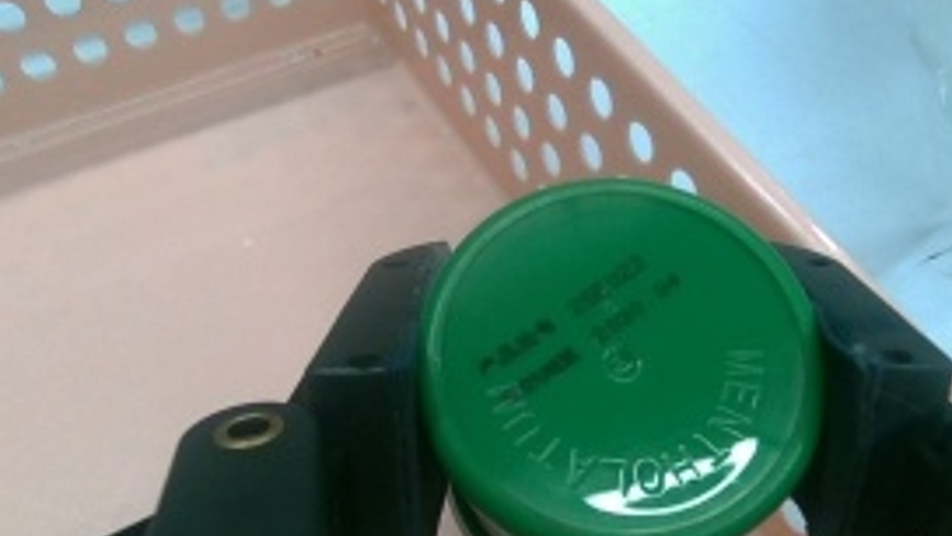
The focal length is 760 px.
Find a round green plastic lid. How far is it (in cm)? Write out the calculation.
Location: (624, 366)
Opposite edges: (421, 374), (820, 374)
Apparent size = 820 − 421 = 399 px
True size ≈ 3.6 cm
Depth = focal length × true size / apparent size = 760 × 3.6 / 399 = 6.9 cm
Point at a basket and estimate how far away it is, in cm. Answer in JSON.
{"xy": [155, 120], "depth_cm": 24.1}
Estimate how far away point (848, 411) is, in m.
0.067
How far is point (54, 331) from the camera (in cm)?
20.5
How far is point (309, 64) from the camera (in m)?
0.257
